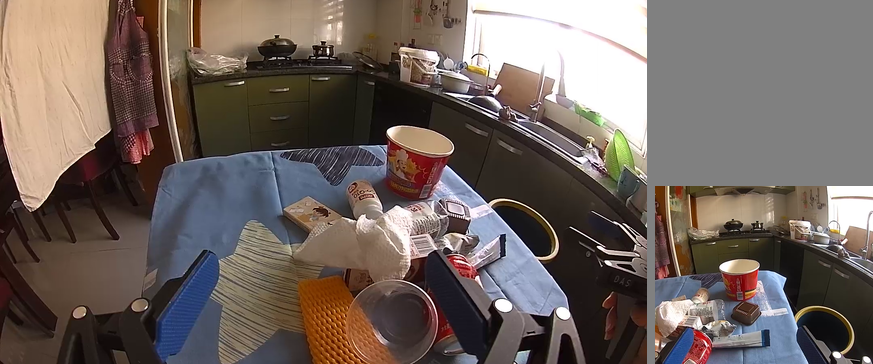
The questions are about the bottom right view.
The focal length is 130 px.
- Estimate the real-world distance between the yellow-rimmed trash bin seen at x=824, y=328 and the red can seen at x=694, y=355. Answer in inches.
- 19.0 inches
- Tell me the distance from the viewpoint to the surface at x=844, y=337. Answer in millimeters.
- 350 millimeters
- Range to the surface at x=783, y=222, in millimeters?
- 2365 millimeters
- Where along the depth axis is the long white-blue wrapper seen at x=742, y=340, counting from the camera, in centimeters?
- 23.0 centimeters
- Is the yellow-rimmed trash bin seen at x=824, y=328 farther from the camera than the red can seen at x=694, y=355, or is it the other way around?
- The yellow-rimmed trash bin
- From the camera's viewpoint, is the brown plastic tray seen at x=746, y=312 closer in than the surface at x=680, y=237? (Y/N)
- Y
